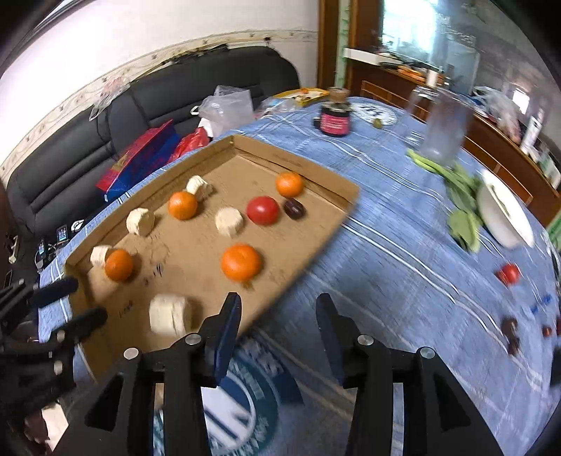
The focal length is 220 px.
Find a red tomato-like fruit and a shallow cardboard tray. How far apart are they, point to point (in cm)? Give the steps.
Red tomato-like fruit: at (262, 211), depth ≈ 20.9 cm
Shallow cardboard tray: at (178, 260), depth ≈ 20.2 cm
Difference across the image ≈ 9.9 cm
Depth difference = 20.9 - 20.2 = 0.7 cm
Distance = sqrt(difference across the image^2 + depth difference^2) = sqrt(9.9^2 + 0.7^2) = 9.9 cm
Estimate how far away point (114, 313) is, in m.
0.167
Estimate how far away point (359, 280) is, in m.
0.190
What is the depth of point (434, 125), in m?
0.252
